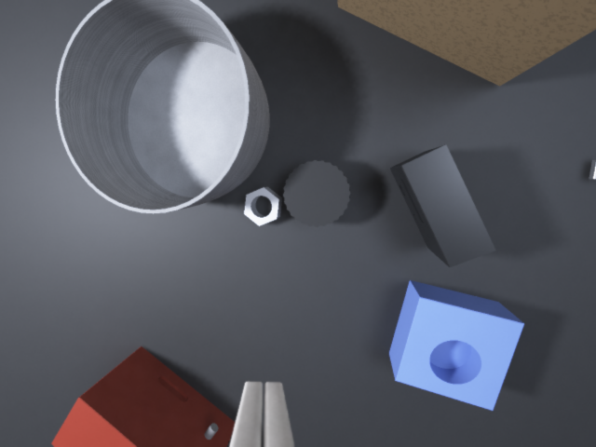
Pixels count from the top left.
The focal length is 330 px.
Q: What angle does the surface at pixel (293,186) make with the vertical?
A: Approx. 90 degrees.
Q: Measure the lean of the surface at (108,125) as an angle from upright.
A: Approx. 4 degrees.
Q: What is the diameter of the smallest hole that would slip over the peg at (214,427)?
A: Approx. 0.7 cm.
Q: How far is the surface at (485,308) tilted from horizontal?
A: Approx. 90 degrees.
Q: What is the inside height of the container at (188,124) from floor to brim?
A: Approx. 6.5 cm.
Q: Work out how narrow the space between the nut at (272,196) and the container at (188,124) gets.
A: Approx. 1.0 cm.
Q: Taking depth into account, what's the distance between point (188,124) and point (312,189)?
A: Approx. 11.8 cm.
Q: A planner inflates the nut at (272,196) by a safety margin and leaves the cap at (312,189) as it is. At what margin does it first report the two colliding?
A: Approx. 0.6 cm.
